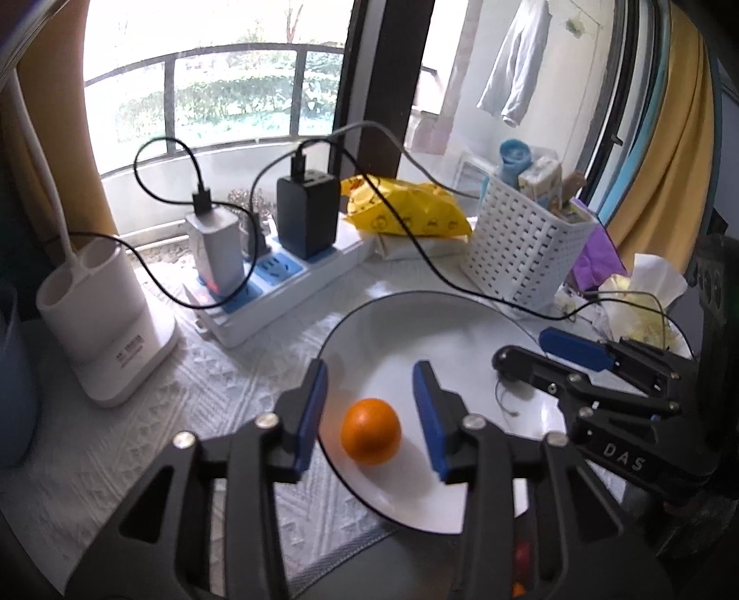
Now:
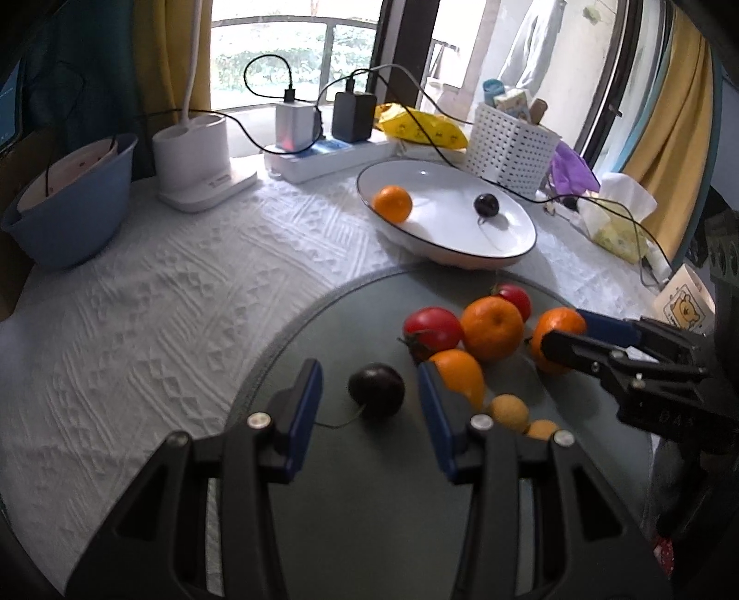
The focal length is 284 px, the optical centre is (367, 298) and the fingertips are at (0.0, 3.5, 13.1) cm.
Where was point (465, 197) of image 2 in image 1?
[475, 344]
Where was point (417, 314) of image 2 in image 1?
out of view
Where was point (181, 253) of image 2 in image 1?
[106, 486]
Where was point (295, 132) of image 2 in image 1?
[217, 272]
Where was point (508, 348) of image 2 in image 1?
out of view
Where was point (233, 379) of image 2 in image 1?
out of view
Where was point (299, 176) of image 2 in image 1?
[231, 340]
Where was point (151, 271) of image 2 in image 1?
[85, 508]
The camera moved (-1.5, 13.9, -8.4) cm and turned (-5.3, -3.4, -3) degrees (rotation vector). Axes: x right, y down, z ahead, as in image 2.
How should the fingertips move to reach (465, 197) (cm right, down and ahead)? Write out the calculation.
In image 1: (475, 344)
Lens distortion: too large to triangulate
Depth by eye ≈ 30.1 cm
Right of the camera ≈ 11.5 cm
Down from the camera ≈ -11.7 cm
Offset = (right, down, depth) − fingertips = (11.5, -11.7, 30.1) − (0.0, 3.5, 13.1) = (11.5, -15.2, 17.0) cm
If I closed now, would that point be between the fingertips? no
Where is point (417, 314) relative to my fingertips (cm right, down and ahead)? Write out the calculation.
In image 1: out of view, so can't triangulate
Depth by eye ≈ 15.3 cm
Right of the camera = (x − centre x) × depth ÷ focal length = (417 − 367) × 15.3 ÷ 284 = 2.7 cm
Down from the camera = (y − centre y) × depth ÷ focal length = (314 − 298) × 15.3 ÷ 284 = 0.9 cm
Offset = (right, down, depth) − fingertips = (2.7, 0.9, 15.3) − (0.0, 3.5, 13.1) = (2.7, -2.6, 2.2) cm
If I closed now, would that point be between the fingertips? no
